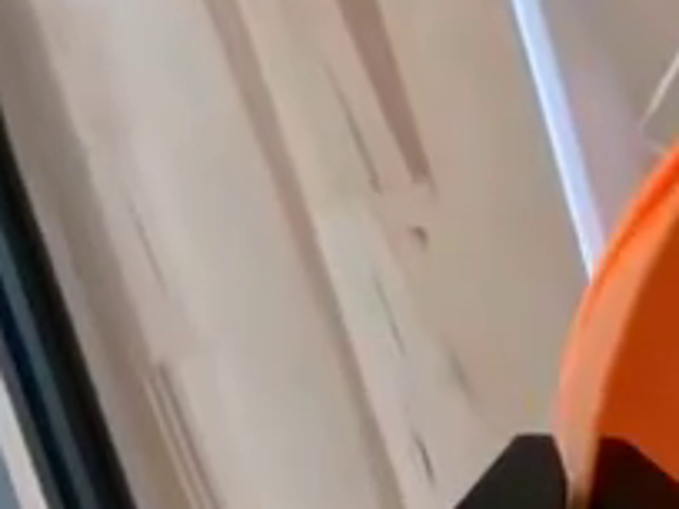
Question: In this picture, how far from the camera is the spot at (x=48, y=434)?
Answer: 0.382m

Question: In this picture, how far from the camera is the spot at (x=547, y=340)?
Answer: 0.333m

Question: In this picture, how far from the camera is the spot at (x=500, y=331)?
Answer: 0.338m

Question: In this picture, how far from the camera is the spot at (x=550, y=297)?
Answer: 0.331m

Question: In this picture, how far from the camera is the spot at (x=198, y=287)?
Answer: 0.372m

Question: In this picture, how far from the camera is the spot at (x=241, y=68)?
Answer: 0.362m

